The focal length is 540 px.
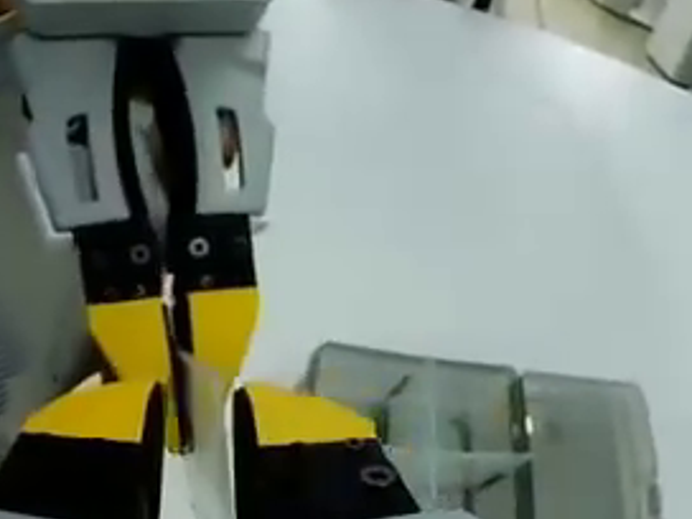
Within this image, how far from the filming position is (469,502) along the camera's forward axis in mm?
271

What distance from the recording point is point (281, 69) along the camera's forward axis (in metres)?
0.481

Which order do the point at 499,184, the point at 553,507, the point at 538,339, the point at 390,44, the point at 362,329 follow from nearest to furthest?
the point at 553,507 < the point at 362,329 < the point at 538,339 < the point at 499,184 < the point at 390,44

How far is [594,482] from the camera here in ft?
0.887

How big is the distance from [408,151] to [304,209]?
130mm

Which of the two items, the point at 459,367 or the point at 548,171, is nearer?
the point at 459,367

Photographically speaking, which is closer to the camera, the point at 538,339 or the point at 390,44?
the point at 538,339

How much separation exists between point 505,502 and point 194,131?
0.774ft

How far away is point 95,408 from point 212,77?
106 millimetres

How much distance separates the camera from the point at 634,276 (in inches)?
17.51

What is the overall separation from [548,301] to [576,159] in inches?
8.74

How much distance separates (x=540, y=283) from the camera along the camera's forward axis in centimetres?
40.0

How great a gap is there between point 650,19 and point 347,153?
4636 mm

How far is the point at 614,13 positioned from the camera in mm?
3898

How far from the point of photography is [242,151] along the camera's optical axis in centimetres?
15.5

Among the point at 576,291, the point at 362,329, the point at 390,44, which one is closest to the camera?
the point at 362,329

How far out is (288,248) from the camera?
348 mm

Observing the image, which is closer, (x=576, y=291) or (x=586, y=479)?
(x=586, y=479)

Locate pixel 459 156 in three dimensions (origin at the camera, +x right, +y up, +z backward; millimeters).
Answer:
(104, 88, -473)

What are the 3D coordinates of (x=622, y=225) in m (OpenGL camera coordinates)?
(0.279, 0.018, -0.489)

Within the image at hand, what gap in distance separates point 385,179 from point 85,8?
31.9 cm

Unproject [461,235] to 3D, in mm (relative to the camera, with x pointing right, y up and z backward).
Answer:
(89, 16, -406)

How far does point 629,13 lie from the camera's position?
3.863m
